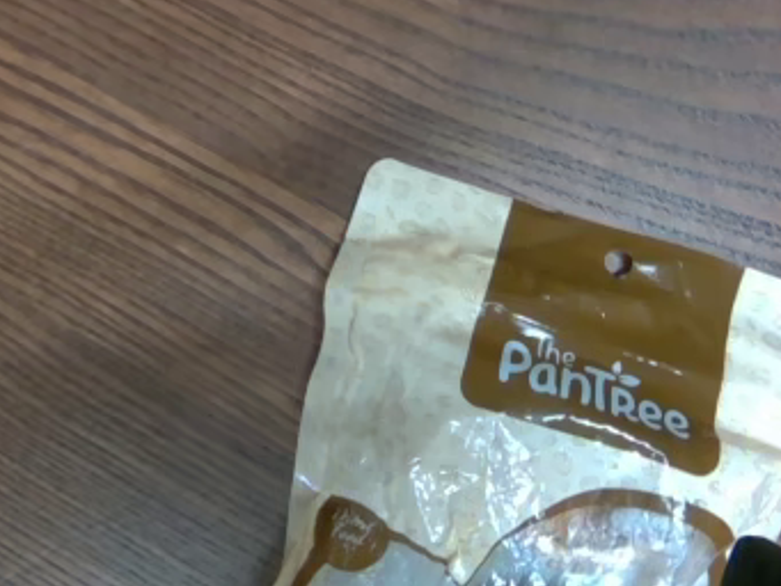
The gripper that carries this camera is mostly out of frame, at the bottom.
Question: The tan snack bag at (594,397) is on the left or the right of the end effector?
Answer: right

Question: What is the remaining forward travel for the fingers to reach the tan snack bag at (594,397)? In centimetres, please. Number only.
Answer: 9.8

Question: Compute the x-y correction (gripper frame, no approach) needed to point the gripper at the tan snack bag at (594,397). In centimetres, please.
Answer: right by 7.5 / down by 3.4

